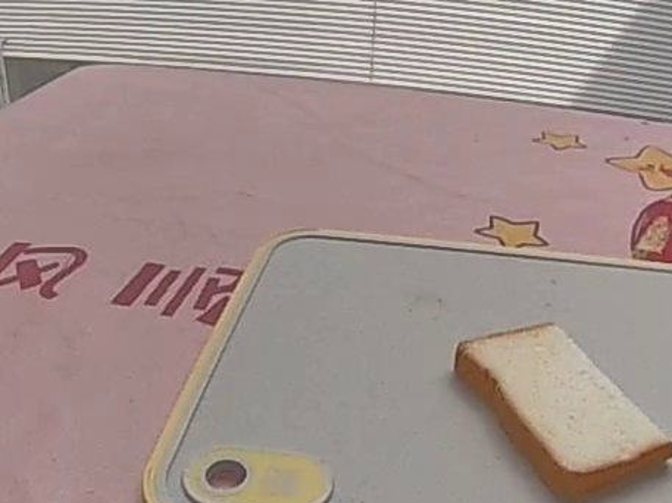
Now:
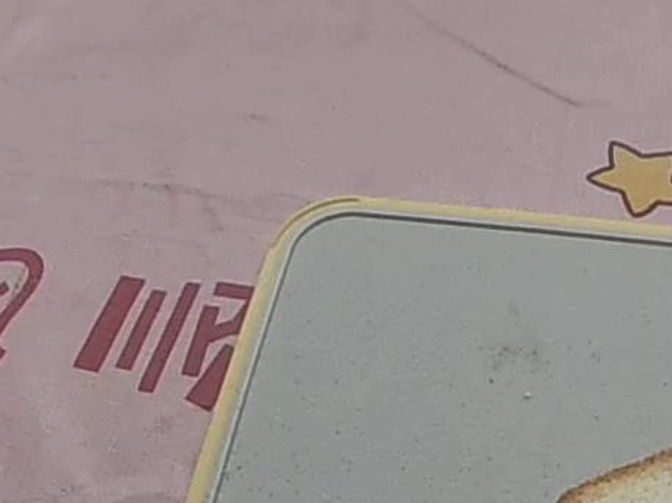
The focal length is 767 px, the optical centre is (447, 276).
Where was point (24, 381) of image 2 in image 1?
[73, 309]
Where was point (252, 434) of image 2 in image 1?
[245, 330]
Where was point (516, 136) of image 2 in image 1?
[426, 210]
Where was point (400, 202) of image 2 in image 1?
[347, 232]
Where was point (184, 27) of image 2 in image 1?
[186, 148]
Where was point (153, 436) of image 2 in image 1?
[173, 336]
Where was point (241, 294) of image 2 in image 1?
[235, 273]
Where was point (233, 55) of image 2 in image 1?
[224, 163]
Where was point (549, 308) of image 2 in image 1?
[449, 282]
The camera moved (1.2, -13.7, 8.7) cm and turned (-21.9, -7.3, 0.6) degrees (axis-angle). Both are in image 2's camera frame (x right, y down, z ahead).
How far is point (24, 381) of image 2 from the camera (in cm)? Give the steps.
Match in image 1: (73, 309)
Lens distortion: too large to triangulate
Depth by eye ≈ 22.1 cm
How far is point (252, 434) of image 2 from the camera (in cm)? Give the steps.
Match in image 1: (245, 330)
Lens distortion: small
With the camera's turn undone = (245, 330) rotated by (21.9, 7.3, -0.6) degrees = (340, 32)
Shift in y = 32 − 434 = -402 px
Pixels from centre = 32 − 276 = -244 px
Depth = (focal length × move down − pixels from centre × move ahead) / shift = (767 × (-13.7) − (-244) × 8.7) / (-402) = (-10507.9 − (-2122.8)) / (-402) = -8385.1 / (-402) = 20.9 cm
